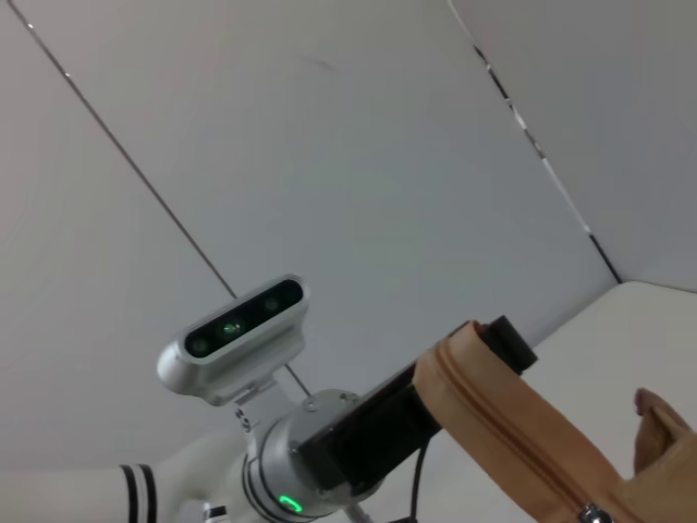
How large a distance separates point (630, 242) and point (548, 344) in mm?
156

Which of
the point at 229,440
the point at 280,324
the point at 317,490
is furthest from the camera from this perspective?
the point at 229,440

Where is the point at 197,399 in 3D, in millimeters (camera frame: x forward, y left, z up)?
(795, 191, -164)

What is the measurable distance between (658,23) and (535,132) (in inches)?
11.13

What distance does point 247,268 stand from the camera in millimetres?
787

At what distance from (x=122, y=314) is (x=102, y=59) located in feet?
0.936

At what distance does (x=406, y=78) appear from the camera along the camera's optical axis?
31.30 inches

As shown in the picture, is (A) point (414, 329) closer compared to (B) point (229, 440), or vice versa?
(B) point (229, 440)

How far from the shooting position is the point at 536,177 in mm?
840

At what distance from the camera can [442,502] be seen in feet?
2.216

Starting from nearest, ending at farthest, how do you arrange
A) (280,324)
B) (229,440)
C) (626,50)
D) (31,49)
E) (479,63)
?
(280,324) → (229,440) → (626,50) → (31,49) → (479,63)

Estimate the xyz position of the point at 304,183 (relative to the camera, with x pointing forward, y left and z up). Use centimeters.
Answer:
(78.7, 6.2, 9.4)

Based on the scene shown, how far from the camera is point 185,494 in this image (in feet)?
1.390

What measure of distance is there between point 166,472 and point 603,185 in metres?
0.564

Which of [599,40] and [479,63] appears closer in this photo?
[599,40]

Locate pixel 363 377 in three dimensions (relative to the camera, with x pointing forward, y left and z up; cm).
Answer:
(82.9, -0.8, -14.5)

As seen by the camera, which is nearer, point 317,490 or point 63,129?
point 317,490

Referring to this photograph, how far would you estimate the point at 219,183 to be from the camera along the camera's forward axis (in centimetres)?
76.9

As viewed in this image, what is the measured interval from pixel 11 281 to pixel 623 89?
67.1cm

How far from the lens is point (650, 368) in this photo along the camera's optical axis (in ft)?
2.149

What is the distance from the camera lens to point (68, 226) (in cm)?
74.5

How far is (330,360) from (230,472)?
0.411 metres

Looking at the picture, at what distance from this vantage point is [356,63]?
78.2cm
